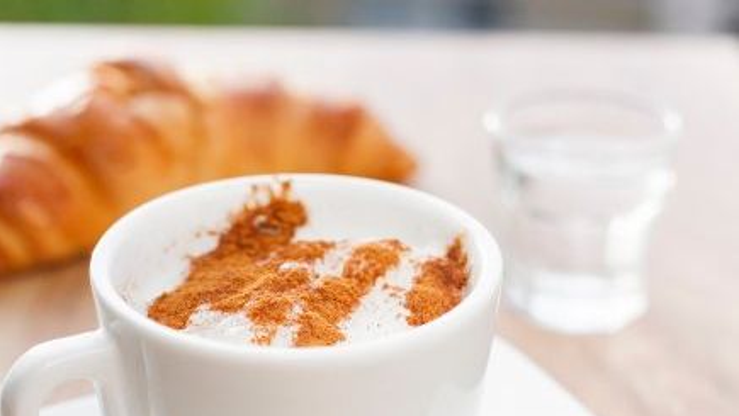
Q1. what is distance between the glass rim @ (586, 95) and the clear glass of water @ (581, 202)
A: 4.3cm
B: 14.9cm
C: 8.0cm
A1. A

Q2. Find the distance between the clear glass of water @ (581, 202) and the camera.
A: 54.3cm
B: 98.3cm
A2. A

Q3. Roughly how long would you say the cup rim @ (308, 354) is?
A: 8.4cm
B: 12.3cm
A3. A

